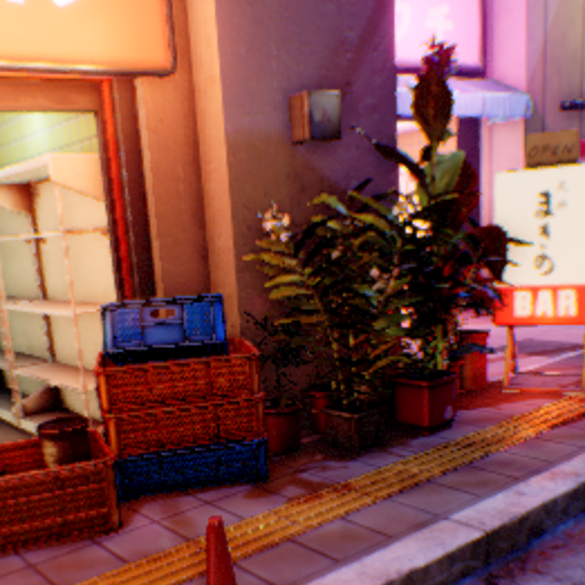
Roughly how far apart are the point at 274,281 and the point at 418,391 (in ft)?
4.10

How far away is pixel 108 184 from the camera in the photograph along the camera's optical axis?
4565 millimetres

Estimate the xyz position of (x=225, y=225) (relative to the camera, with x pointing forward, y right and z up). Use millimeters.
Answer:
(4724, -459, 408)

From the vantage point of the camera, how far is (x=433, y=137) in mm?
5181

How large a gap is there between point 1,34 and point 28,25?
168 millimetres

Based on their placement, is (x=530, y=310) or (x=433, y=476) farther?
(x=530, y=310)

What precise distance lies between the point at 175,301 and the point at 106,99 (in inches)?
62.4

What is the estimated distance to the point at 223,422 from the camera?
4048 mm

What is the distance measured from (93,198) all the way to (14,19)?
1123 millimetres

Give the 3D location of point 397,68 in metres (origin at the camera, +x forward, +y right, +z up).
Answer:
(9.22, 1.18, 2.58)

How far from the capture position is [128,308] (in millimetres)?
3652

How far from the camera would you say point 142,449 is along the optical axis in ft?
12.9

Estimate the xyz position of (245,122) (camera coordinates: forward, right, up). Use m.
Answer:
(4.73, -0.33, 1.04)

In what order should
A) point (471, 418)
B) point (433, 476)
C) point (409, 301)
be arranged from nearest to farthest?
point (433, 476)
point (409, 301)
point (471, 418)

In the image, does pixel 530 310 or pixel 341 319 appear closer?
pixel 341 319

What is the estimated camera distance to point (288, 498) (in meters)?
3.85

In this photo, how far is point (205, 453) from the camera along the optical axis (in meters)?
4.04

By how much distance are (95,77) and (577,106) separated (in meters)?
7.96

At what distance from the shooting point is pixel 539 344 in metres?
7.79

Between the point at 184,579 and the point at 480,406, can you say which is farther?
the point at 480,406

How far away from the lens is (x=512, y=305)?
19.8 ft

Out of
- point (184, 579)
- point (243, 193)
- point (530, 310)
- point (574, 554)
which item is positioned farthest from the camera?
point (530, 310)

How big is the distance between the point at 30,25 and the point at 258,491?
2.85 meters
